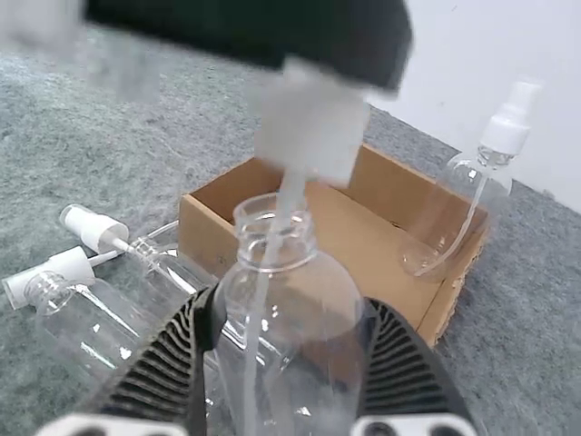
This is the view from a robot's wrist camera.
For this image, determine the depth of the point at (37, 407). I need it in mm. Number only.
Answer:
196
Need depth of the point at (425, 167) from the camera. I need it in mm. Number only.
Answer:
424
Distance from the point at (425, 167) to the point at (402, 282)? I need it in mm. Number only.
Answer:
166
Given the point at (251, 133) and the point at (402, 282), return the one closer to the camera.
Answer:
point at (402, 282)
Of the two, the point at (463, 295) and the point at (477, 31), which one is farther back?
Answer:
point at (477, 31)
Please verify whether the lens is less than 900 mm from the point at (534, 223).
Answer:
yes
